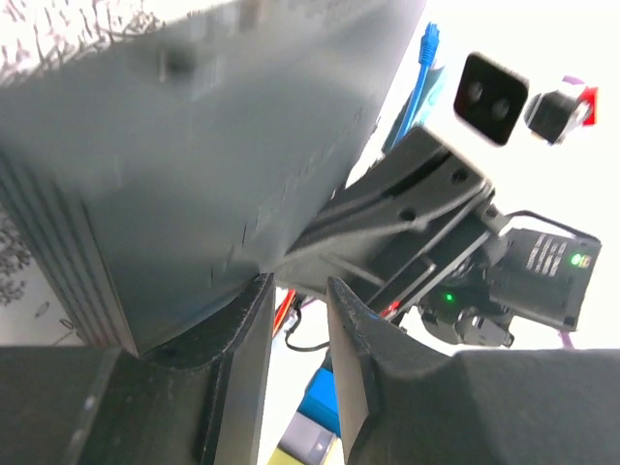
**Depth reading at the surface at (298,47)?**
9.1 cm

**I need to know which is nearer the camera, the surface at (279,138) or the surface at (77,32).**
the surface at (77,32)

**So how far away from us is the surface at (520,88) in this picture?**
17.9 cm

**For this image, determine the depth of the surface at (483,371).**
3.2 cm

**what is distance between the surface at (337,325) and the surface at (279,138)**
5.4 cm

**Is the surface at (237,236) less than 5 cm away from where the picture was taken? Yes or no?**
no

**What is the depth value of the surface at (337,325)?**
10.3 cm

